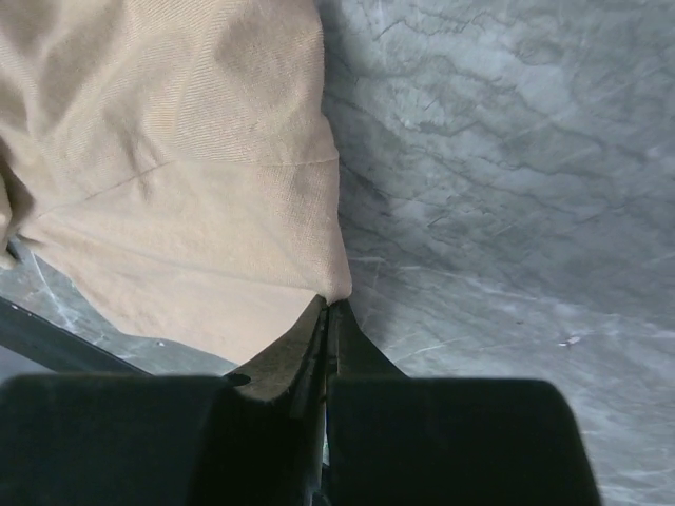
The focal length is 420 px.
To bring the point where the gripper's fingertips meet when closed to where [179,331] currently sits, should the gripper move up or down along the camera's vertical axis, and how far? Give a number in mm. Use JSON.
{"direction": "down", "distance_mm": 31}

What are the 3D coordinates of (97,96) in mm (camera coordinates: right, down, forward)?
(-90, -56, 149)

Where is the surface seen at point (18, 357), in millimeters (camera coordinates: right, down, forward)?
(-348, 114, 436)

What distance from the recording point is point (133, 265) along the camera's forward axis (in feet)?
0.73

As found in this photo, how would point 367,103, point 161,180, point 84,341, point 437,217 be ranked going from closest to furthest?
point 367,103 < point 437,217 < point 161,180 < point 84,341

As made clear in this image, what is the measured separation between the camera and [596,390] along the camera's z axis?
0.605 feet

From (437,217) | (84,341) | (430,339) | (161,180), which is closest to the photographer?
(437,217)

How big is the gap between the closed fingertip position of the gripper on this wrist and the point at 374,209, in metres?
0.04

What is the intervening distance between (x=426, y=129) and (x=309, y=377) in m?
0.08

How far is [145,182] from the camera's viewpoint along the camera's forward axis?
0.570 feet

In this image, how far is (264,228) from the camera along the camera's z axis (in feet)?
0.52

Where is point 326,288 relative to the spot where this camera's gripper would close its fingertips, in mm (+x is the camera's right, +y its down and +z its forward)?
(-2, -5, 4)

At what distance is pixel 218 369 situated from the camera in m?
0.30

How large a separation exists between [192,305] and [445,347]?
138 millimetres

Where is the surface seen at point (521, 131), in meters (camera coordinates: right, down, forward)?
(0.049, -0.034, 0.116)

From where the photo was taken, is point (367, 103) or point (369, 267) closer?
point (367, 103)

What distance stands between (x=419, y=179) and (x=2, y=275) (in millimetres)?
327

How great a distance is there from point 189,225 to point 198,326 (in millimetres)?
85

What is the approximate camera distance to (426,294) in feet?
0.57

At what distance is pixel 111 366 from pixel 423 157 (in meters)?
0.35

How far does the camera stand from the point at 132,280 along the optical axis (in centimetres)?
23.5

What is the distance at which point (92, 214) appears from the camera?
198mm

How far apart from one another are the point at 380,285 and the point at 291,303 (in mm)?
42

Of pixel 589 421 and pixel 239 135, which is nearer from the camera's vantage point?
pixel 239 135

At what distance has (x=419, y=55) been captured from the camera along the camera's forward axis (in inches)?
4.35

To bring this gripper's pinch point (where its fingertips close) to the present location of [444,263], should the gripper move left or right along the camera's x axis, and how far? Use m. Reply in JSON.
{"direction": "right", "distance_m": 0.043}

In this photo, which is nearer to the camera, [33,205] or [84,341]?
[33,205]
